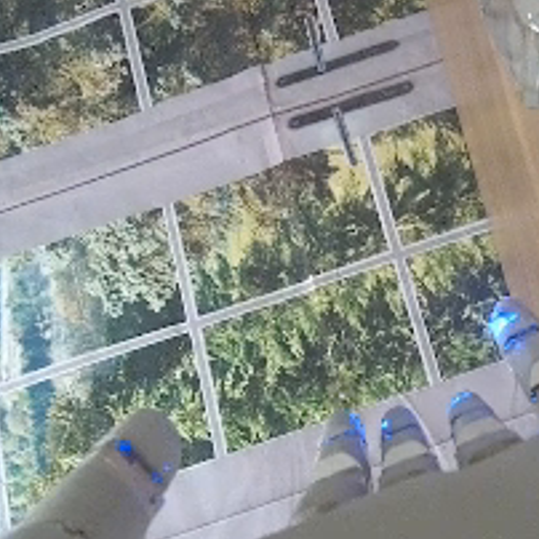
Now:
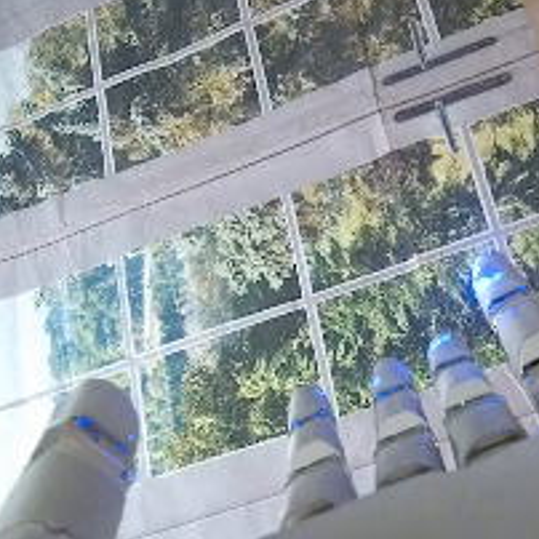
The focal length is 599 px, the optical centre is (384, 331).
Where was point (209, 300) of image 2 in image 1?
[79, 322]
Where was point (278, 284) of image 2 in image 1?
[159, 305]
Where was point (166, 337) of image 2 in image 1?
[28, 365]
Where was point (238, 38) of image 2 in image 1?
[112, 21]
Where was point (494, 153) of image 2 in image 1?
[395, 168]
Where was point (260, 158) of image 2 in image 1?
[139, 161]
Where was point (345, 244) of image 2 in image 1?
[234, 262]
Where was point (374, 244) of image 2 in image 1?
[266, 262]
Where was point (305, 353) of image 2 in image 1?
[190, 383]
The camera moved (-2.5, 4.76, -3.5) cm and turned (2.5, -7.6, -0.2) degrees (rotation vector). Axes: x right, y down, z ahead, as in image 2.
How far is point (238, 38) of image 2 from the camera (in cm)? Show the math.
Match in image 1: (112, 21)
Lens distortion: small, but non-square pixels can throw off triangulation
Estimated depth ≈ 71.2 cm
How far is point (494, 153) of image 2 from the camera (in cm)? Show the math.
Match in image 1: (395, 168)
Lens distortion: small, but non-square pixels can throw off triangulation
Estimated depth ≈ 61.3 cm
